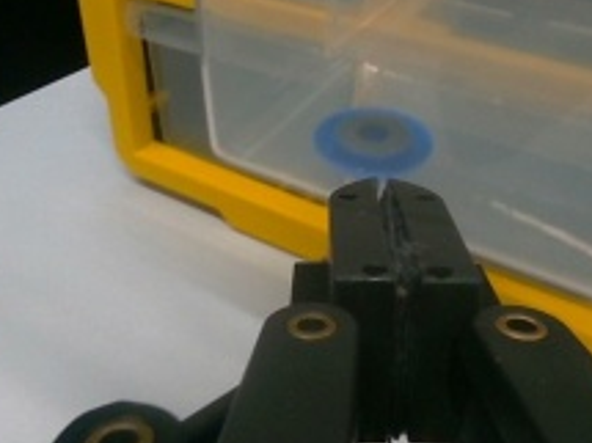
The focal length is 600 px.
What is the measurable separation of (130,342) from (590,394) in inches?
8.50

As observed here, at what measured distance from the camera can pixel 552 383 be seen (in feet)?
0.210

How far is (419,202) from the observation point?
0.364ft

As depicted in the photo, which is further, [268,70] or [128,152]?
[128,152]

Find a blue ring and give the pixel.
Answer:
(373, 138)

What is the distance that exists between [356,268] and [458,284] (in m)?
0.014

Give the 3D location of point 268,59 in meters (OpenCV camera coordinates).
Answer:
(-0.006, -0.034, 0.123)

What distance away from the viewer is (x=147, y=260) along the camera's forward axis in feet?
0.955

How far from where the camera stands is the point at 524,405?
0.061 metres

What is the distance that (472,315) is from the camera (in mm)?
82

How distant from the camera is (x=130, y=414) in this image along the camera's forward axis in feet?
0.203

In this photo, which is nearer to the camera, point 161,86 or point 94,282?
point 94,282

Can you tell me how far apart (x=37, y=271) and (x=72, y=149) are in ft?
0.345

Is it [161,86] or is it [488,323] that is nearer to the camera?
[488,323]

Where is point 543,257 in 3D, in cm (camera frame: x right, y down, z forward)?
(4.6, 0.7, 10.9)

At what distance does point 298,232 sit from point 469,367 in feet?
0.692

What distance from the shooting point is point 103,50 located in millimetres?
292

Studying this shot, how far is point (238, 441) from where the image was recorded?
5.7 centimetres
